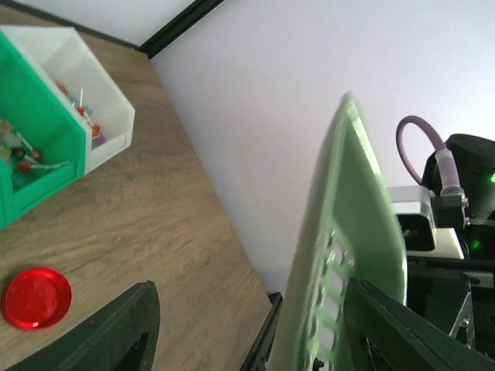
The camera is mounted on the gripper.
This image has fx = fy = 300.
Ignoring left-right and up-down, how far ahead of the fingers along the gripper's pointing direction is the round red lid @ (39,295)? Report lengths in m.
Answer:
approx. 0.173 m
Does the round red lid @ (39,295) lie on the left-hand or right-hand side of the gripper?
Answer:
left
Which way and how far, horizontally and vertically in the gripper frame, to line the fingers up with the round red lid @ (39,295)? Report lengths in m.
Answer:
left: 0.230 m, down: 0.170 m
